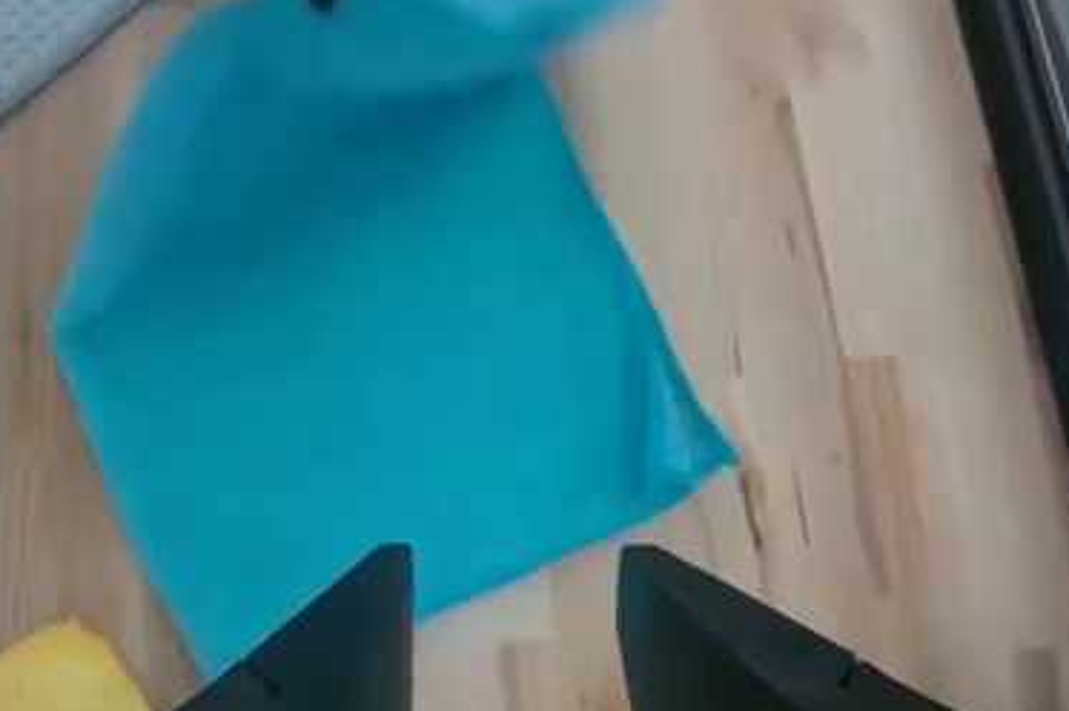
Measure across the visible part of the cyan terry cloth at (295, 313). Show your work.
Actual span ≈ 19.8 cm
Endpoints: (71, 382), (605, 219)
Span in pixels = √((605 - 71)² + (382 - 219)²) = 558 px
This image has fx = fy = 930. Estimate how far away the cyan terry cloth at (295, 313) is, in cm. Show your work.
Distance = focal length × actual span / span in pixels = 930 × 19.8 / 558 = 33.0 cm
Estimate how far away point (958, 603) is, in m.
0.343
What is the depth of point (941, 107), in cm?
39.9
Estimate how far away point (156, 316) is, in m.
0.302
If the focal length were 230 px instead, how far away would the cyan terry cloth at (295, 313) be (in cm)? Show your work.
Distance = focal length × actual span / span in pixels = 230 × 19.8 / 558 = 8.2 cm
